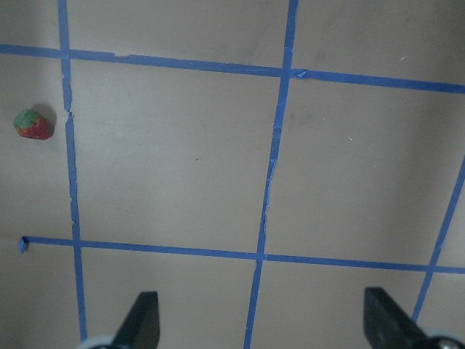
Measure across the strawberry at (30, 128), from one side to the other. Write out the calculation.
Actual span ~ 2.8 cm
Edge pixels: (23, 136), (42, 118)
Span in pixels = sqrt((42 - 23)**2 + (136 - 118)**2) = 26 px
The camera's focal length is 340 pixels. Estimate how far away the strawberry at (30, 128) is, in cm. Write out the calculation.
Distance = focal length * actual span / span in pixels = 340 * 2.8 / 26 = 36.6 cm
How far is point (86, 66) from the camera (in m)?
0.370
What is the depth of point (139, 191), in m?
0.419
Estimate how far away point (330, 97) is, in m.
0.383
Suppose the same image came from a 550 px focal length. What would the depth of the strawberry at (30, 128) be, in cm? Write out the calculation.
Distance = focal length * actual span / span in pixels = 550 * 2.8 / 26 = 59.2 cm
